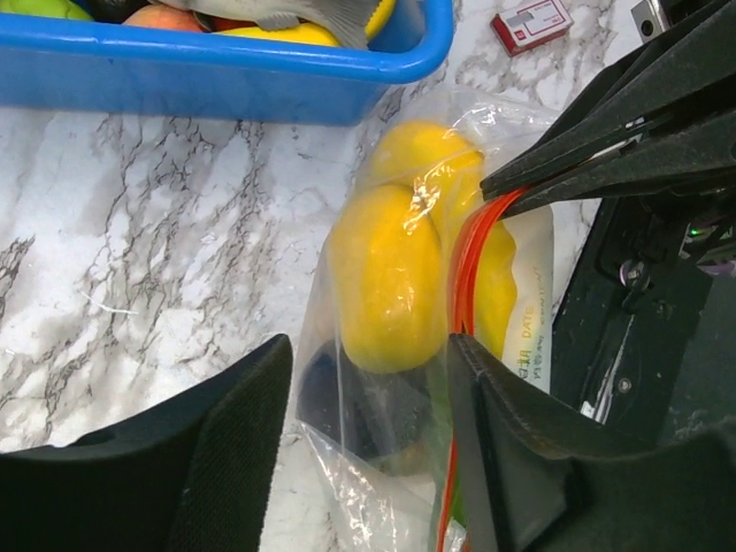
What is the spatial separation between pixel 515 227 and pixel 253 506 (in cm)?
13.4

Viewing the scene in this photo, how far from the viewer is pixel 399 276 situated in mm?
202

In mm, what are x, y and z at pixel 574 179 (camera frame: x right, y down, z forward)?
(68, -32, 161)

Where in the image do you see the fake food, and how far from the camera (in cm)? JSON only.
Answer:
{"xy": [389, 277], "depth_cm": 20.3}

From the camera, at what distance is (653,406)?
412 millimetres

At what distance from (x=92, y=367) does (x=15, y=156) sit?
0.16 metres

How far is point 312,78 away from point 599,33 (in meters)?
0.33

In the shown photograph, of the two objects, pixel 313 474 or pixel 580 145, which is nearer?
pixel 580 145

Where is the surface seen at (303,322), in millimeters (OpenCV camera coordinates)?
(-48, 35, 374)

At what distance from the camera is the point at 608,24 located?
0.49 metres

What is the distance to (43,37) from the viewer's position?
10.19 inches

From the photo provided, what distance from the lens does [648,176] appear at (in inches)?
5.98

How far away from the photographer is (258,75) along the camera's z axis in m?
0.31

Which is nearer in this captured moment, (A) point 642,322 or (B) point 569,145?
(B) point 569,145

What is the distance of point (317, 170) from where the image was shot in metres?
0.40

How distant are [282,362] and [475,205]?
0.319ft

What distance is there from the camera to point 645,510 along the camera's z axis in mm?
44

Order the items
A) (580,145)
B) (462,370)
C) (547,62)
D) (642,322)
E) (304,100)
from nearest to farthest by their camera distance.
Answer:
(462,370) < (580,145) < (304,100) < (642,322) < (547,62)
